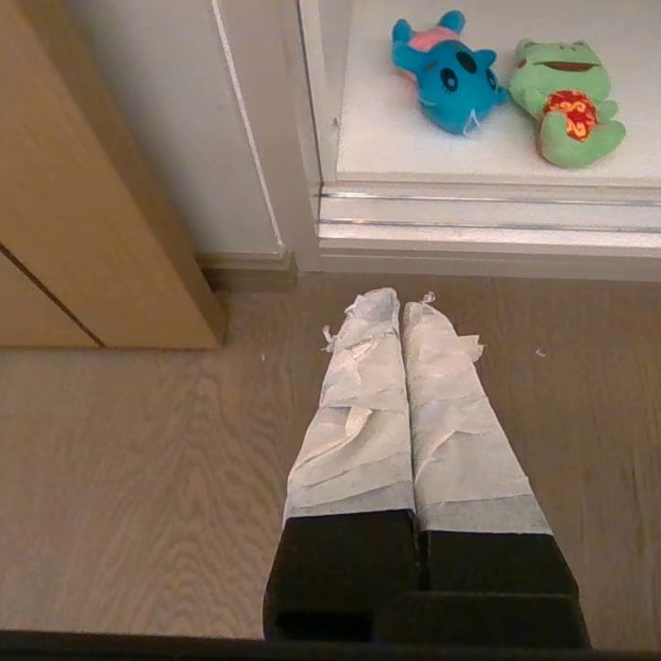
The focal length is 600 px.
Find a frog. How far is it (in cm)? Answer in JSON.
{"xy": [559, 84], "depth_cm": 76.1}
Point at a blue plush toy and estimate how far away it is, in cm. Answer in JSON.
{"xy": [461, 90], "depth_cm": 76.6}
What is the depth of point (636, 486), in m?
0.703
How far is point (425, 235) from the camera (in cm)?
78.4
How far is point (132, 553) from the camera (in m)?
0.708
